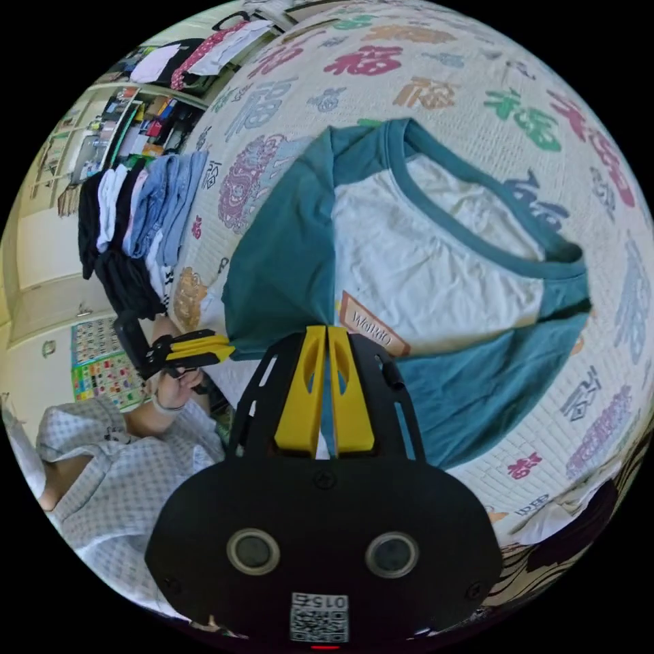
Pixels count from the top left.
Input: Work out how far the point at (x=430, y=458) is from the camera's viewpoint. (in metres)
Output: It's 0.159 metres away.
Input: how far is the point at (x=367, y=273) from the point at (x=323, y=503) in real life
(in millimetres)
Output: The distance is about 154 millimetres.
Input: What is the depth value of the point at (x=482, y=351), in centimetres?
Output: Roughly 11.9 centimetres from the viewpoint.
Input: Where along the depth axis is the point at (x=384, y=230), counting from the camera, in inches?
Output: The camera is 5.5 inches from the point at (x=384, y=230).
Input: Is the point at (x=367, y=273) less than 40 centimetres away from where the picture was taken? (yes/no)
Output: Yes.
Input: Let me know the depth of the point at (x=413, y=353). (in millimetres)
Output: 150 millimetres.
